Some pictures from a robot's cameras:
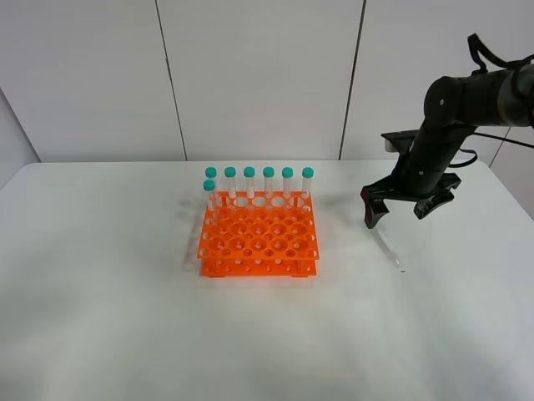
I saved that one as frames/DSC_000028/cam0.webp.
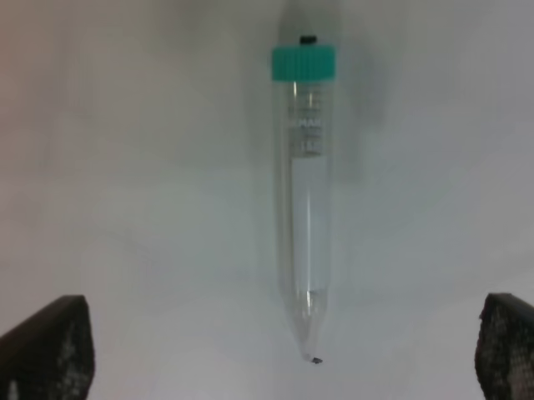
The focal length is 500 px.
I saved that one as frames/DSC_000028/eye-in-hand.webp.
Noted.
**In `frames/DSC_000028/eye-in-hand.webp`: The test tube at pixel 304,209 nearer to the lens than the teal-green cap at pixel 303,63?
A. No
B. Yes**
A. No

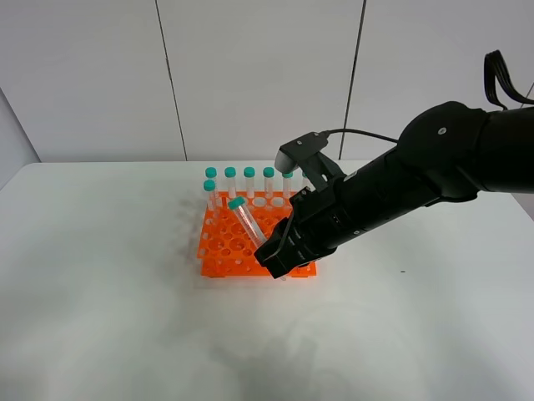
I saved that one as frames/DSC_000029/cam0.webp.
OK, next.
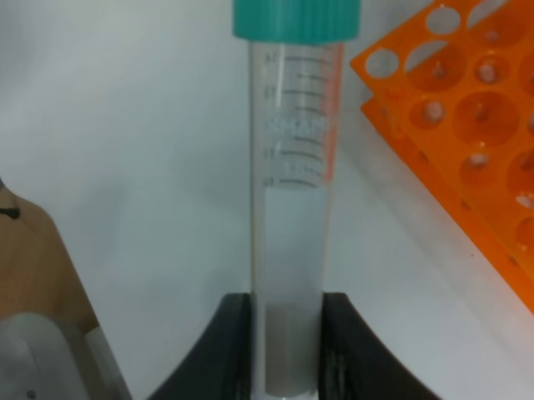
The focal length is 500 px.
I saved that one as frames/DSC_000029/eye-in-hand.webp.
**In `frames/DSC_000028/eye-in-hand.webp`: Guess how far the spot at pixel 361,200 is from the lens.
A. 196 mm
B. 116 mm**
A. 196 mm

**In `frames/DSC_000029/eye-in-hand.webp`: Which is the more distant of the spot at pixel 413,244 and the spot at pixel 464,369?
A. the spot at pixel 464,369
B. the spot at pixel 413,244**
B. the spot at pixel 413,244

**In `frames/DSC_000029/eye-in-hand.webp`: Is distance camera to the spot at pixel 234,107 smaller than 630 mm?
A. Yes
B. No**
A. Yes

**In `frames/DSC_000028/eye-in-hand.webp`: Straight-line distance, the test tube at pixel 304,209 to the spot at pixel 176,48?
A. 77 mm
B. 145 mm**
A. 77 mm

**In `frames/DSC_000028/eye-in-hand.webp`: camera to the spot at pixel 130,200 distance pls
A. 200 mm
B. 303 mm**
A. 200 mm

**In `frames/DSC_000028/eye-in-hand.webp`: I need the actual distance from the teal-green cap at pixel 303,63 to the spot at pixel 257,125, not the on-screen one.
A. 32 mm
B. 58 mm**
A. 32 mm

